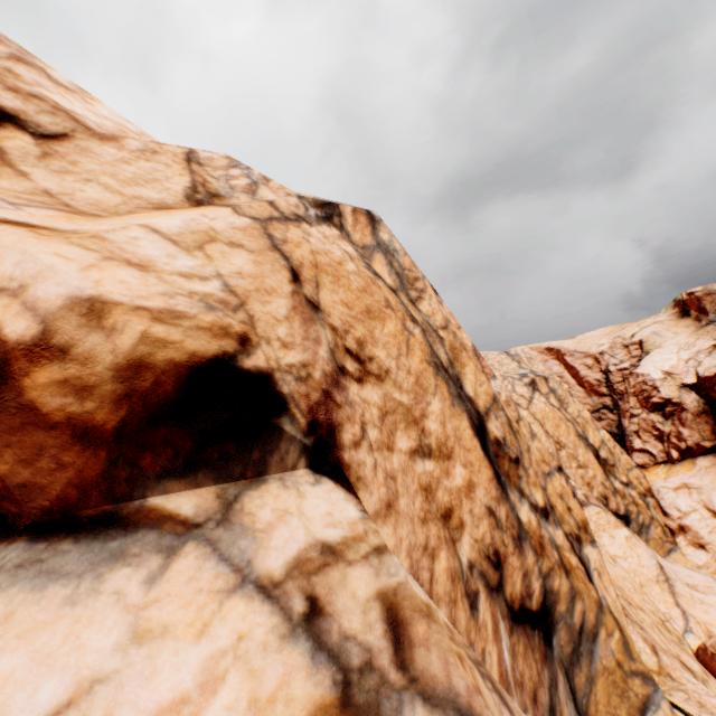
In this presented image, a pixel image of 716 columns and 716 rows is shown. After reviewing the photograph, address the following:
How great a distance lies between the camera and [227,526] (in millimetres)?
3268

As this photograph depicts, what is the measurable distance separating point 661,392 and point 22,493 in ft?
148

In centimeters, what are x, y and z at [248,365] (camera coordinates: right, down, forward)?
(-122, 8, 402)

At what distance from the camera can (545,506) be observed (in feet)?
32.1

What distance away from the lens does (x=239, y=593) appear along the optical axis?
2.79 meters

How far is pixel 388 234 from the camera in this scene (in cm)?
997

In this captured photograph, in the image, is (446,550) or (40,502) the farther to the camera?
(446,550)

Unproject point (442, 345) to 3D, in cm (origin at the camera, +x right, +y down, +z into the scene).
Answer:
(216, -33, 915)

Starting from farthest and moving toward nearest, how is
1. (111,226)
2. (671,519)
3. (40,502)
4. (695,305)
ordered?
(695,305)
(671,519)
(111,226)
(40,502)

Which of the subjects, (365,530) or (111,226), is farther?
(111,226)

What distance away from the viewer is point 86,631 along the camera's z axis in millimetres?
2451

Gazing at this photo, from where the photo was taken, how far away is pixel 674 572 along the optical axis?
20.5 m

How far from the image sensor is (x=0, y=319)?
9.93ft

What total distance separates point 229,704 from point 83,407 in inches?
98.7

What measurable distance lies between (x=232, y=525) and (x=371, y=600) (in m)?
1.39

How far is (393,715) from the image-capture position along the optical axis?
2.33m

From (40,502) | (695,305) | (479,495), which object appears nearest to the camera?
(40,502)

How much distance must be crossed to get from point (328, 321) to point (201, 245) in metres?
2.20

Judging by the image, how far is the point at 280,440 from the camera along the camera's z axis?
158 inches

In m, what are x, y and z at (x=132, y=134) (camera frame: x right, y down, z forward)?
(-4.62, -4.57, 7.34)

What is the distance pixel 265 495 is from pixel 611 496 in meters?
34.0

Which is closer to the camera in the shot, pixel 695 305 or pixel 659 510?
pixel 659 510

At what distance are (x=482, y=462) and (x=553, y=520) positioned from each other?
11.7 feet
